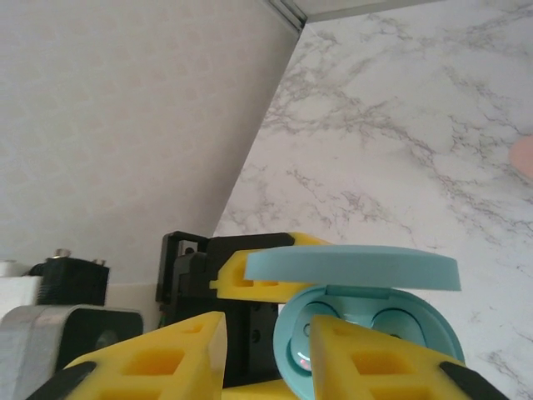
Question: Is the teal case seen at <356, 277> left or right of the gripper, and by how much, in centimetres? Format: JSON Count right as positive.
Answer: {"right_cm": 2.0}

